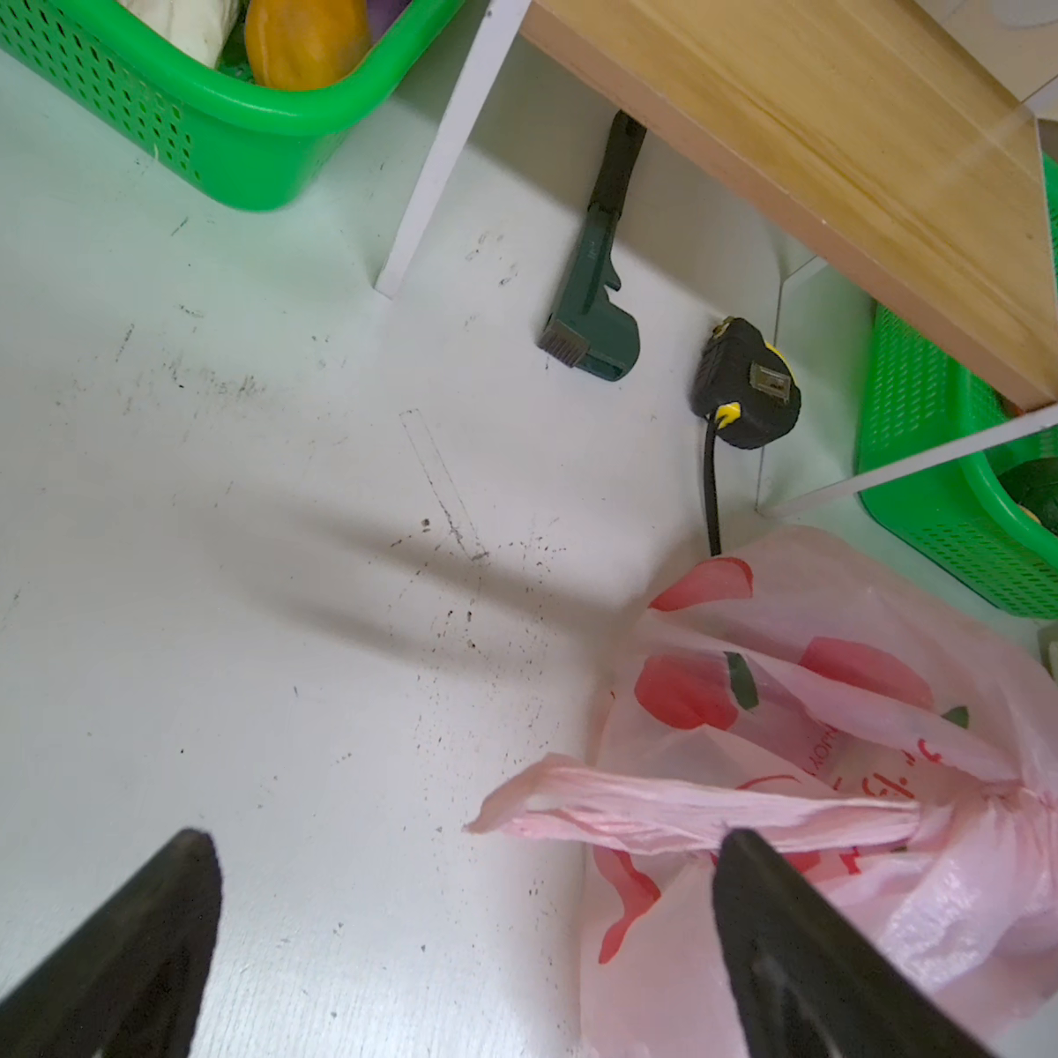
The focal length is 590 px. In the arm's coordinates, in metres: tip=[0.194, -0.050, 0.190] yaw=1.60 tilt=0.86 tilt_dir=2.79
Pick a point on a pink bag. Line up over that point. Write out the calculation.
Pink bag: at (827, 714)
Spot straight below the gripper: (295, 788)
Gap right in the image ≈ 0.190 m
Gap up in the image ≈ 0.026 m
Image right, in the arm's axes = (cos(yaw), sin(yaw)) = (cos(1.60), sin(1.60)) = (-0.029, 1.000)
Image up, in the arm's axes = (-sin(yaw), cos(yaw)) = (-1.000, -0.029)
Move = gap right * image right + gap up * image up = 0.190 * (-0.029, 1.000) + 0.026 * (-1.000, -0.029) = (-0.032, 0.189) m
New position = tip + move = (0.194, -0.050) + (-0.032, 0.189) = (0.162, 0.139) m
Length of the move = sqrt((-0.032)^2 + 0.189^2) = 0.192 m
Lined up before moving (within 0.02 m)? 0.192 >= 0.02, so no
